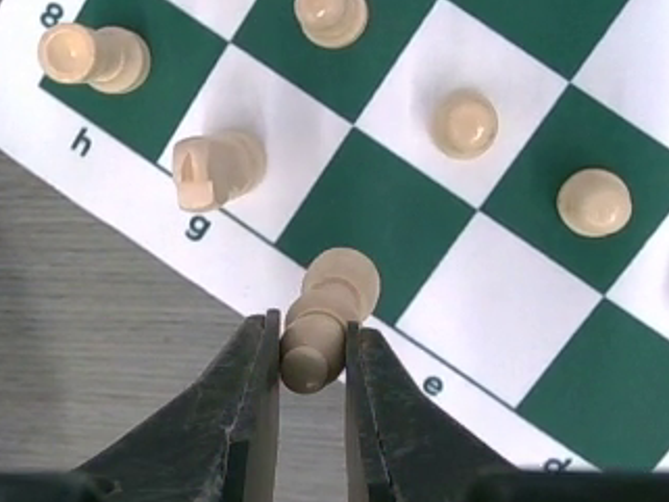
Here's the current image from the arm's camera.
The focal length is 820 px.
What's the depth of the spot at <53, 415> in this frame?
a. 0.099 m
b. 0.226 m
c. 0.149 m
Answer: b
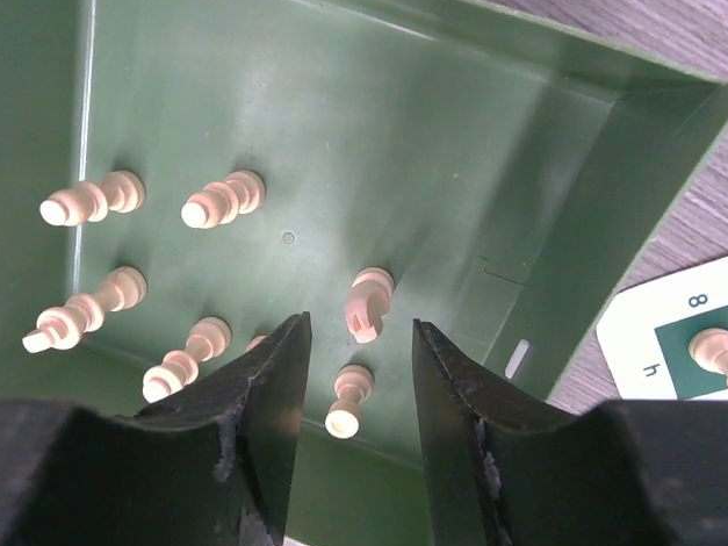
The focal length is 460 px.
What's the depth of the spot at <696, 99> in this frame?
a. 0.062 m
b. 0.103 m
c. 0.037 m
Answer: b
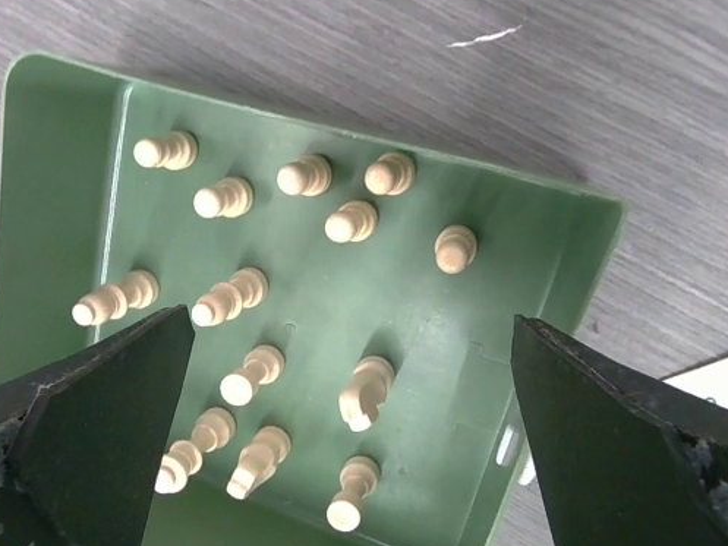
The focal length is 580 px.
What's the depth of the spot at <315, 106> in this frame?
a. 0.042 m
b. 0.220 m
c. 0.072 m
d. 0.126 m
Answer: b
